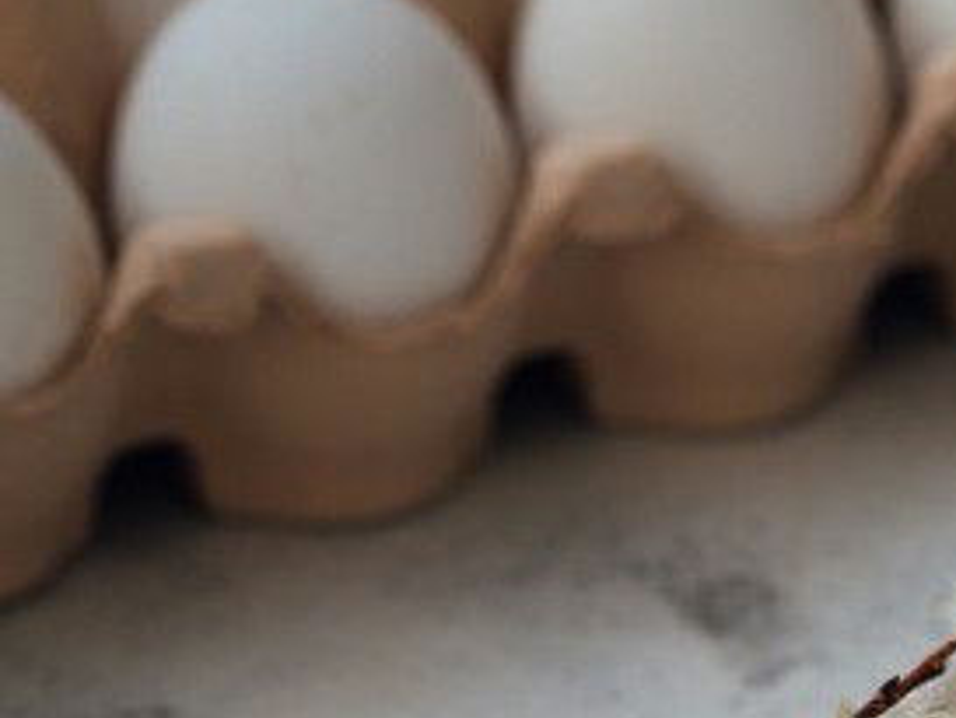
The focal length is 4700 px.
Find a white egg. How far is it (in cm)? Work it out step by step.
Pixel: (320, 138)
Edges: (145, 57), (502, 222)
Apparent size = sqrt((502 - 145)^2 + (222 - 57)^2) = 393 px
True size ≈ 4.8 cm
Distance = focal length * true size / apparent size = 4700 * 4.8 / 393 = 57.4 cm
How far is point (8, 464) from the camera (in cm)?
56.2
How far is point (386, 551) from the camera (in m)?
0.606
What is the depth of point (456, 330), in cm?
58.2
